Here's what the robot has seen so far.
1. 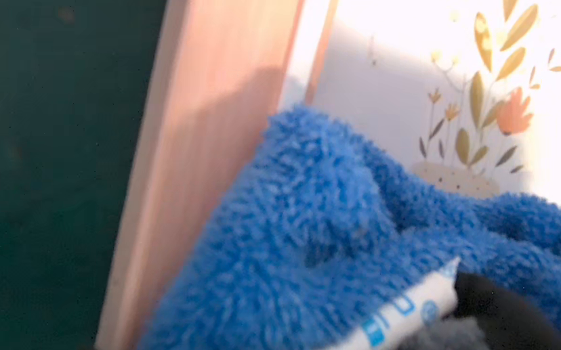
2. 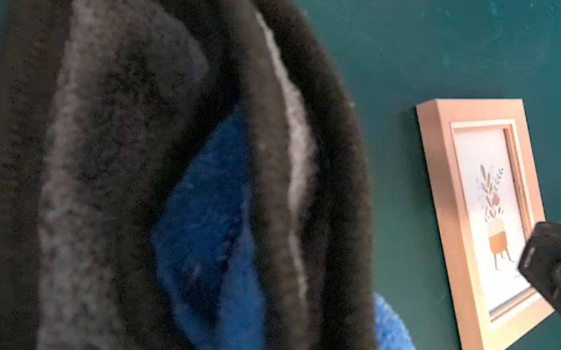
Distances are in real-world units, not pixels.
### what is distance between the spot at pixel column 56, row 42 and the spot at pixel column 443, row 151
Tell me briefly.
~298 mm

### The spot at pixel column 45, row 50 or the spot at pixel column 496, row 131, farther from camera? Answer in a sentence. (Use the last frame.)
It's the spot at pixel column 496, row 131.

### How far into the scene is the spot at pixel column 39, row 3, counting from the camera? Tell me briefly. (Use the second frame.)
Approximately 75 mm.

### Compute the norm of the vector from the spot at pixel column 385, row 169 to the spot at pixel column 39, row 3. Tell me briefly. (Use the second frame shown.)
About 265 mm.

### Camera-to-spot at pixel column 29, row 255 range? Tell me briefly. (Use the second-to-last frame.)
About 85 mm from the camera.

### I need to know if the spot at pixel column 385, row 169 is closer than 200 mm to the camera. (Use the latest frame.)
No

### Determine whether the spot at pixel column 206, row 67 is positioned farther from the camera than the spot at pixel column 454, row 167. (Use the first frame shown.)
No

